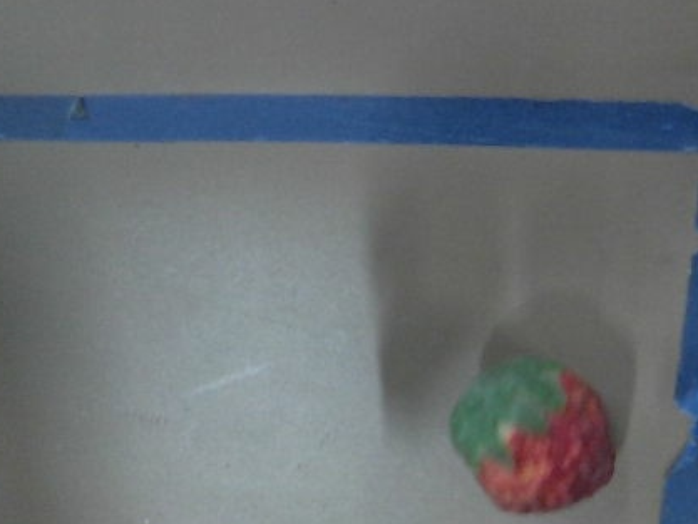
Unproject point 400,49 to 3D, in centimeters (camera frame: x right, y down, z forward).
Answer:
(1.1, -4.3, 15.9)

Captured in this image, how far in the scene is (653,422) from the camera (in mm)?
167

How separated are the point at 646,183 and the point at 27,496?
16.9 cm

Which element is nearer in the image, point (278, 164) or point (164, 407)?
point (278, 164)

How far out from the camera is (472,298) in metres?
0.17

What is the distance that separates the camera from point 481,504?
18.0 centimetres

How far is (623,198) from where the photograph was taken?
0.16 m

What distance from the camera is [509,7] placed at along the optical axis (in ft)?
0.50

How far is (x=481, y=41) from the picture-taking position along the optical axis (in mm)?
155

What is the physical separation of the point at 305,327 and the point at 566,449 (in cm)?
6.4

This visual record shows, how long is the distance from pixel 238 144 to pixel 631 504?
0.393ft

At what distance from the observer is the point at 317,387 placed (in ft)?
0.59

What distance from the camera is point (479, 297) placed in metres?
0.17

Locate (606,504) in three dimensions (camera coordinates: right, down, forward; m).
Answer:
(0.059, 0.056, 0.174)

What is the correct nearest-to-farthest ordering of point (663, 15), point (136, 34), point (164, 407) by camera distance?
1. point (663, 15)
2. point (136, 34)
3. point (164, 407)

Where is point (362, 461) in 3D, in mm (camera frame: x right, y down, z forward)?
(3, 47, 183)

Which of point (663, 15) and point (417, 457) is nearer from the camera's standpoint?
point (663, 15)

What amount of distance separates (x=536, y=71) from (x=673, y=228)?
0.141 ft

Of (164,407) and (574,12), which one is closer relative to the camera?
(574,12)

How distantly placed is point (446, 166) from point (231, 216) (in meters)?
0.05

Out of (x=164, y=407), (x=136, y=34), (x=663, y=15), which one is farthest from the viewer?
(x=164, y=407)

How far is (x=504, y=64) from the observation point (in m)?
0.15

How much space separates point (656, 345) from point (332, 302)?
0.07 meters
